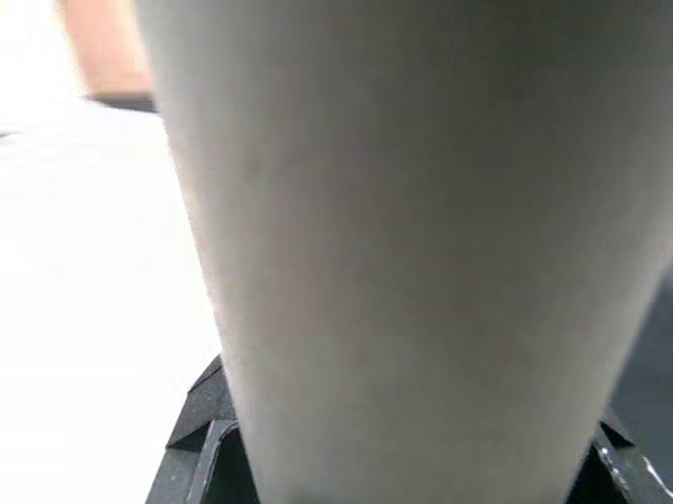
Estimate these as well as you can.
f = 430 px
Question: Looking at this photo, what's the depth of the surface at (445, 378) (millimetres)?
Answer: 46 mm

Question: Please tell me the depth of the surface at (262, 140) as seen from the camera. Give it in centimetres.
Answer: 4.1 cm

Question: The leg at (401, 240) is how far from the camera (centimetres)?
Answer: 4.2 cm

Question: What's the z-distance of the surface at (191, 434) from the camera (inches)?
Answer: 2.6 in

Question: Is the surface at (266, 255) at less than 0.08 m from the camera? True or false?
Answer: true

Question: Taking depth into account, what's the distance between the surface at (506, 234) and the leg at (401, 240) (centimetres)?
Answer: 1.0 cm

